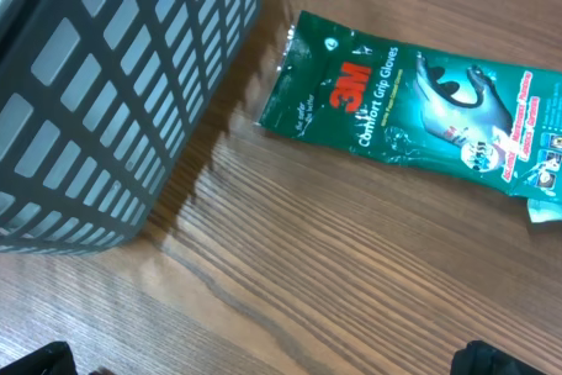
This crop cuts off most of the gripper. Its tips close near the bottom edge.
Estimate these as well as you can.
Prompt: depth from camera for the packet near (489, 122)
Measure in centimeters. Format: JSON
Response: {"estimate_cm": 37.0}

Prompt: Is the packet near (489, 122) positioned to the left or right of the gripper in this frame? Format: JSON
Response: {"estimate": "right"}

